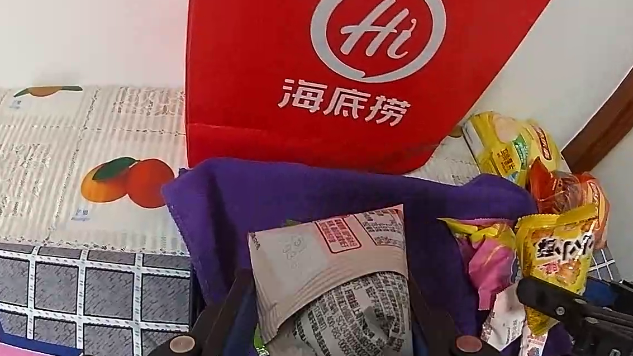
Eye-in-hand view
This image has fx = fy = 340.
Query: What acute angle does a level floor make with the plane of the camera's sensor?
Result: 42°
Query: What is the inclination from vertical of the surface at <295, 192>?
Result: 42°
